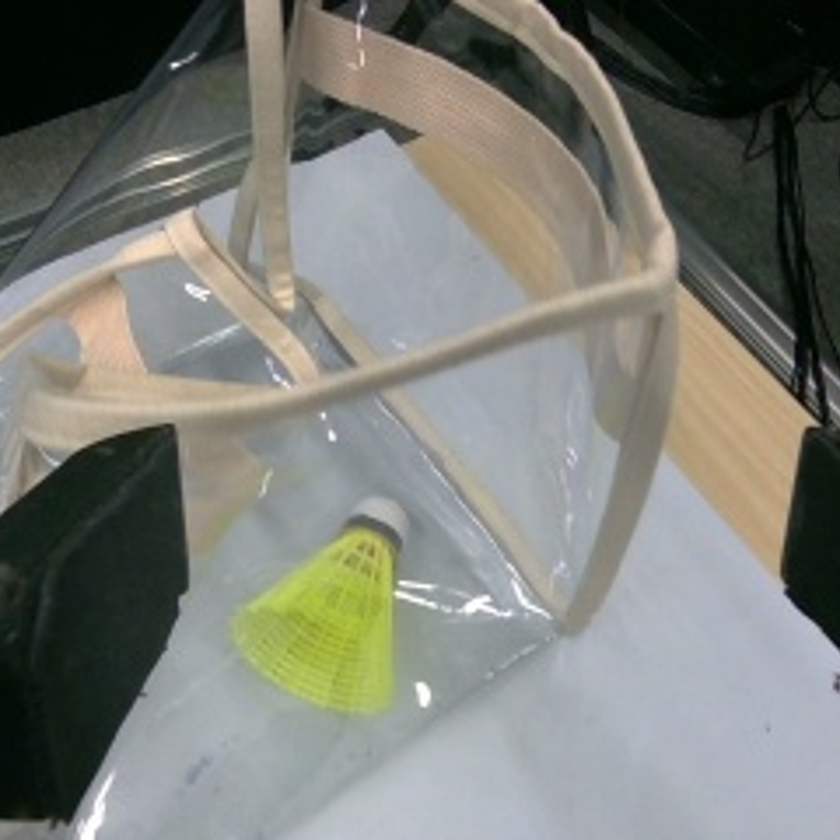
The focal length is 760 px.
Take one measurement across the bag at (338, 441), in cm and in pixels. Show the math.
Real size ≈ 25.5 cm
Edge pixels: (54, 210), (573, 631)
Size in pixels = √((573 − 54)² + (631 − 210)²) = 668 px
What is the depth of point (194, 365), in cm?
31.1
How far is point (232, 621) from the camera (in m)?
0.290
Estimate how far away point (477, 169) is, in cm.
44.6
